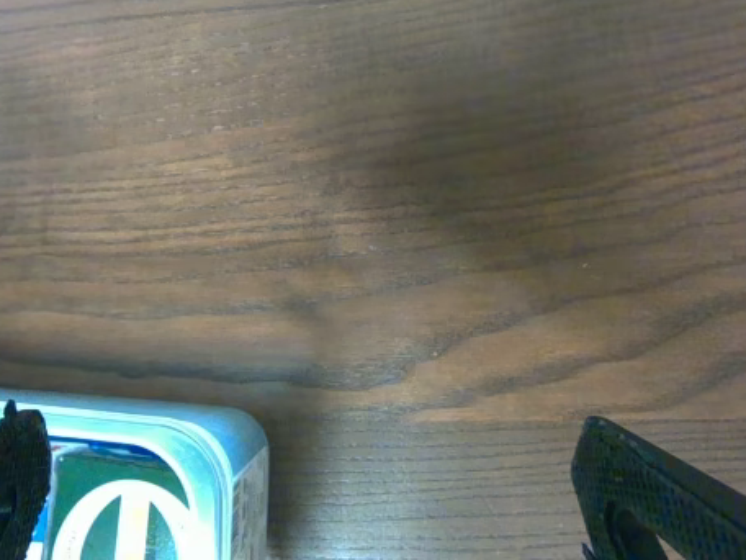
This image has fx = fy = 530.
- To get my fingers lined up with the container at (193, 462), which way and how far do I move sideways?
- Left: 36 millimetres.
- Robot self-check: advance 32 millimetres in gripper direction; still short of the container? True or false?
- True.
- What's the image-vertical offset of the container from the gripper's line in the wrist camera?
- Down: 53 millimetres.
